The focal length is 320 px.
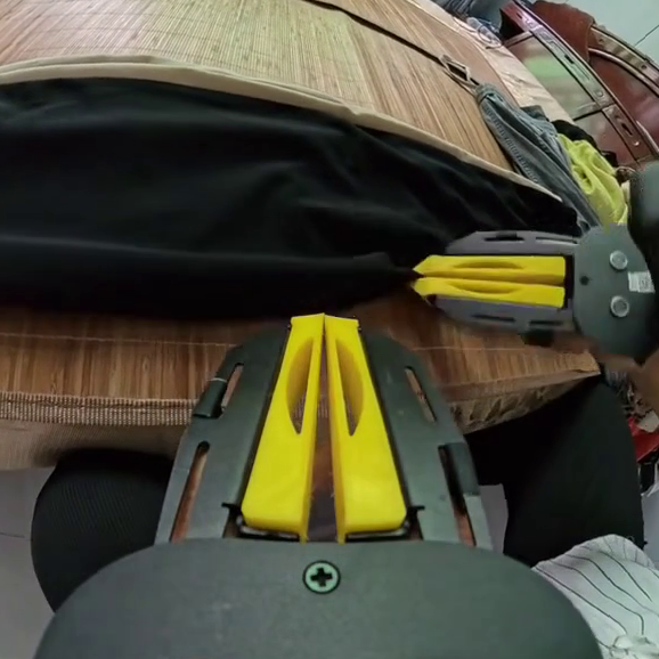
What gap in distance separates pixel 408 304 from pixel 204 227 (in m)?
0.18

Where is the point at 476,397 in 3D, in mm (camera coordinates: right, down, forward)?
(149, 69, 303)

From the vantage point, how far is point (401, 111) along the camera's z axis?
0.44m

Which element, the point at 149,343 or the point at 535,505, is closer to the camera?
the point at 149,343

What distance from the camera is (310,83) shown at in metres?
0.36

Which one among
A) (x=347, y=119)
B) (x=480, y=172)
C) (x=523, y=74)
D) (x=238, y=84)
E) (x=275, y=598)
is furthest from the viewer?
(x=523, y=74)

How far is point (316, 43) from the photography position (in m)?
0.41

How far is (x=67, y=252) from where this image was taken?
0.14 meters

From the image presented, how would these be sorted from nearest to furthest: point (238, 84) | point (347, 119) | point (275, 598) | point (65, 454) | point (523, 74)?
point (275, 598) < point (65, 454) < point (238, 84) < point (347, 119) < point (523, 74)

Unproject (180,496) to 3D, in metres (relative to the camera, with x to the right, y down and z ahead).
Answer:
(-0.034, 0.039, 0.063)

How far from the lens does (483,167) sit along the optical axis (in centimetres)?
38.8

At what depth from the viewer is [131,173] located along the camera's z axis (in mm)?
190

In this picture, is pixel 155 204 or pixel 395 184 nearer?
pixel 155 204

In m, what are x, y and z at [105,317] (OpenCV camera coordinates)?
(-0.141, -0.007, 0.173)

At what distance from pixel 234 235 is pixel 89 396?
0.468 feet

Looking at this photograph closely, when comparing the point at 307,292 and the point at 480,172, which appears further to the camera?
the point at 480,172

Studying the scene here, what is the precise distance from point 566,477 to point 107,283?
0.59 m

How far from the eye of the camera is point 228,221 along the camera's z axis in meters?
0.21

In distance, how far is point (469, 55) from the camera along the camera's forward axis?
2.797 ft

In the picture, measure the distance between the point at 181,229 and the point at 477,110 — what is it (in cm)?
77.1

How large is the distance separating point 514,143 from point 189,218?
685 mm

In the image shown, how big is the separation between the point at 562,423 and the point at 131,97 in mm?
703

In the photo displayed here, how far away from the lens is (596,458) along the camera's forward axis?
1.194 feet
